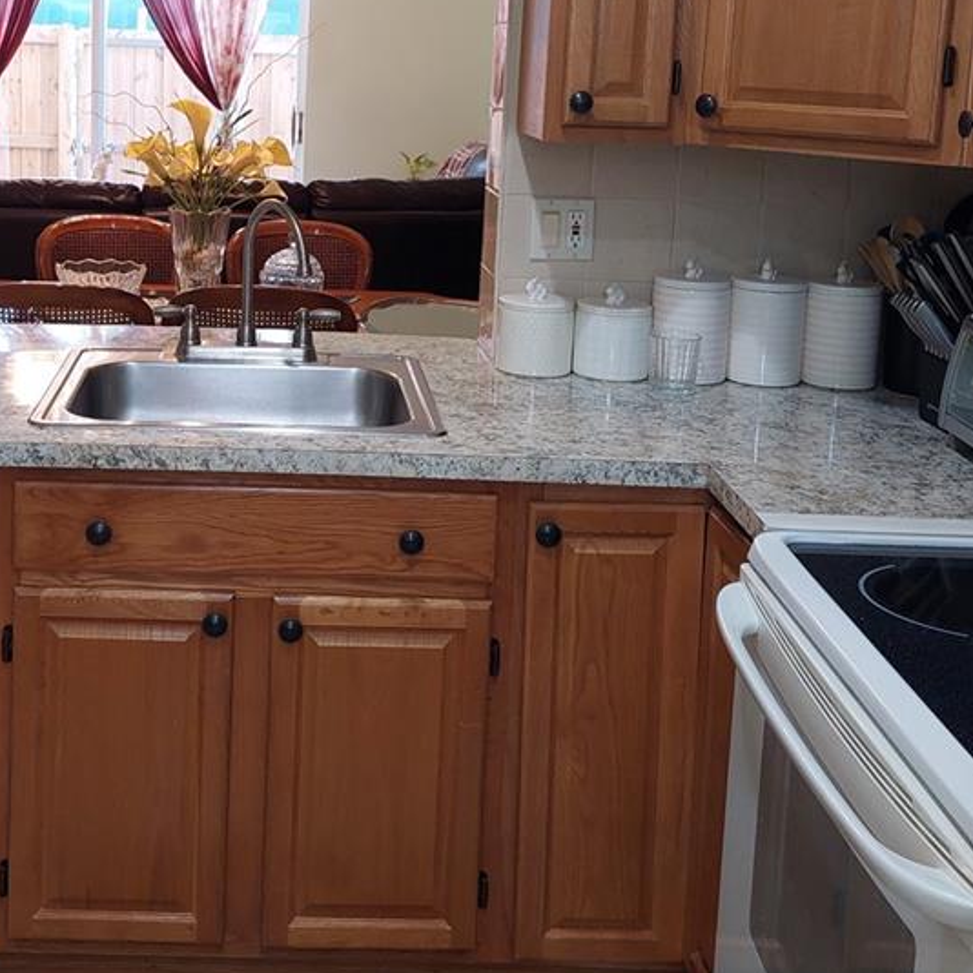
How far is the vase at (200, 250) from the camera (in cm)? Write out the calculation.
Endpoints: (181, 208), (181, 293)
Physical size: about 22.3 cm
Size in the image = 293 - 208 = 85 px
Focal length: about 1520 px
Distance from the camera = focal length * physical size / size in the image = 1520 * 22.3 / 85 = 398.8 cm
